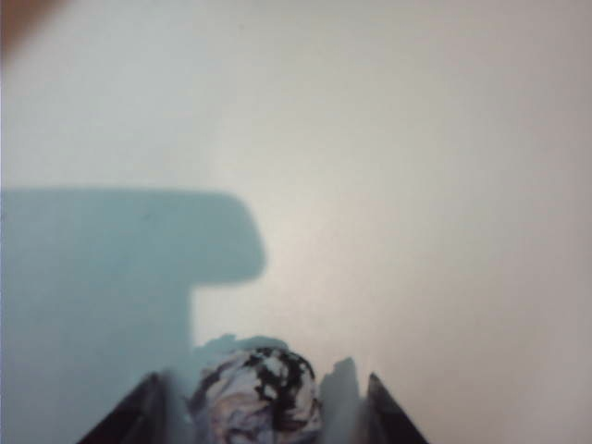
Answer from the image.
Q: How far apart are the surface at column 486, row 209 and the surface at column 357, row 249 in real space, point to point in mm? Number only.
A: 43
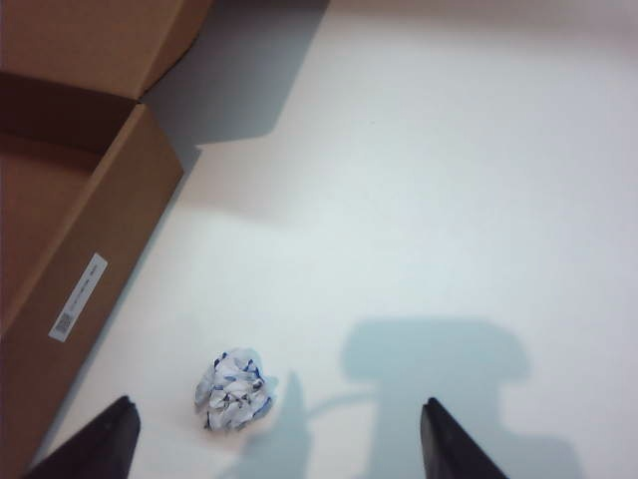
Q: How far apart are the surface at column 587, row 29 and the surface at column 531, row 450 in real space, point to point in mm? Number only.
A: 275
